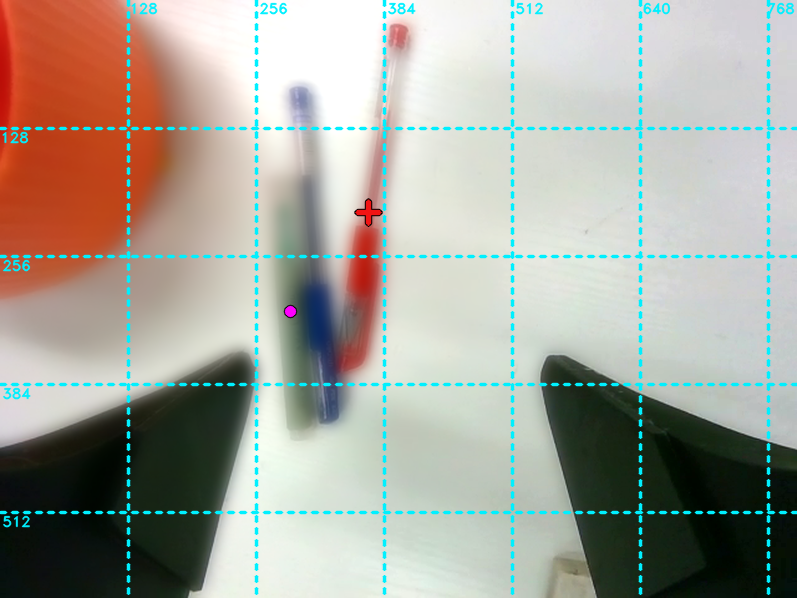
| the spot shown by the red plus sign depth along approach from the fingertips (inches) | 3.4 |
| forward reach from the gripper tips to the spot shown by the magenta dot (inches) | 2.2 |
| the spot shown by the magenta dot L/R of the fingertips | left |
